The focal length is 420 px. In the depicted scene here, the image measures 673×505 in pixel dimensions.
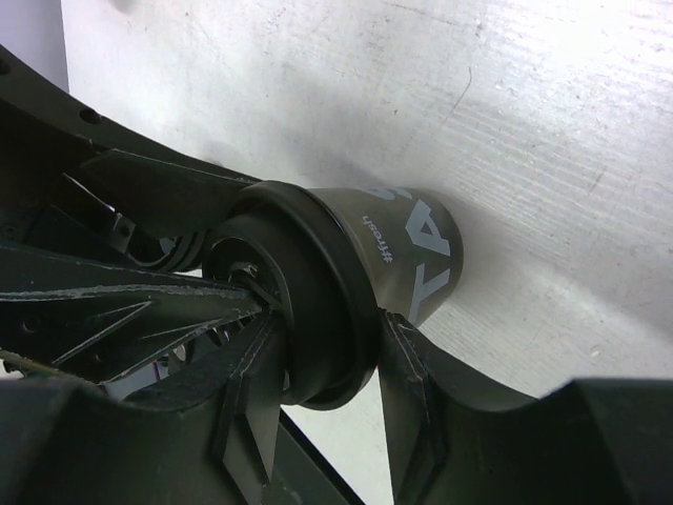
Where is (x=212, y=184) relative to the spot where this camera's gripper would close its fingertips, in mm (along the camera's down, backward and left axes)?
(-46, -22, 47)

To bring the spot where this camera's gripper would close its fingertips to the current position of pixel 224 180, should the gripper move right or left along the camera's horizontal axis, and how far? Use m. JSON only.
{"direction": "left", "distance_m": 0.042}

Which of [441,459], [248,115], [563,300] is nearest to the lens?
[441,459]

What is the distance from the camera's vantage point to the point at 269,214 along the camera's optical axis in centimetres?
13.9

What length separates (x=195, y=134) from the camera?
35.0 centimetres

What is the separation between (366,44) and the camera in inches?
8.47

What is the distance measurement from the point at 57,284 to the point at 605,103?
0.648 ft

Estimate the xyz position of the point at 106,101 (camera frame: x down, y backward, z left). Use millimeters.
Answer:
(-169, -463, 257)

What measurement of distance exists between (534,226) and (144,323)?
6.43 inches

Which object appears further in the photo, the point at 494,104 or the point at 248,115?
the point at 248,115

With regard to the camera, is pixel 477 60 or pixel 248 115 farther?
pixel 248 115

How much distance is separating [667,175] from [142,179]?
19.8 cm

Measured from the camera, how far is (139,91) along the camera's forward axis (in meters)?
0.401

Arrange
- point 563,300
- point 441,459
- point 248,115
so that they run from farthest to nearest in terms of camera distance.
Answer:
1. point 248,115
2. point 563,300
3. point 441,459

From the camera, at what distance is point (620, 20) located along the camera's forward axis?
5.62 inches

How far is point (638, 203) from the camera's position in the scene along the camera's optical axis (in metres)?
0.151

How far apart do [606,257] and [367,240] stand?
0.098 metres

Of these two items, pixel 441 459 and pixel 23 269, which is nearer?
pixel 441 459

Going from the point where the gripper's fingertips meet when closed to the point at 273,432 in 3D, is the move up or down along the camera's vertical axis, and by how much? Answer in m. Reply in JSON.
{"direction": "down", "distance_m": 0.032}

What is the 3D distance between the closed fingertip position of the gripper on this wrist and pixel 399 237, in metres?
0.039

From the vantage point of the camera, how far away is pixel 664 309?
15.3 cm

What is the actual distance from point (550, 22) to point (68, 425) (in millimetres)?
191

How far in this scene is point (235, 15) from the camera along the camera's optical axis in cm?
28.0

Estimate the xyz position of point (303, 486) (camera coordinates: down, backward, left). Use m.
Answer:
(0.210, -0.366, 0.028)

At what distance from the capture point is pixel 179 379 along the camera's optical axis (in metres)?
0.083

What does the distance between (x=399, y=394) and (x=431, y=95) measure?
5.92 inches

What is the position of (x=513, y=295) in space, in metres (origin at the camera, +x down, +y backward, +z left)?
(0.021, -0.192, -0.084)
